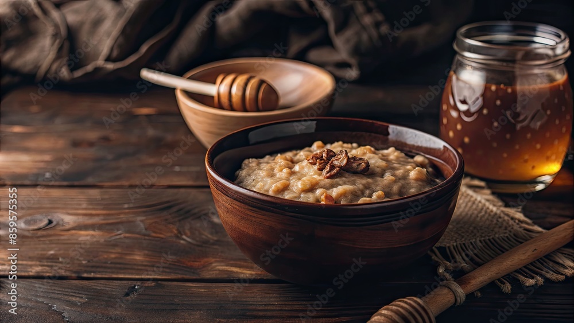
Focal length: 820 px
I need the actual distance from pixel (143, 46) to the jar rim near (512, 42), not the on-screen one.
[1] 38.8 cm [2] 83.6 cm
1
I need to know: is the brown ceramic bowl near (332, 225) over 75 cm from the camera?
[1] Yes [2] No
2
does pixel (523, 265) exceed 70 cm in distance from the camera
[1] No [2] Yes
1
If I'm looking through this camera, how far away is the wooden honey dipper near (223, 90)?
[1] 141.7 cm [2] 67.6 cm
2
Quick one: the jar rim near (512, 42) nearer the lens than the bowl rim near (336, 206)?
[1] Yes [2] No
2
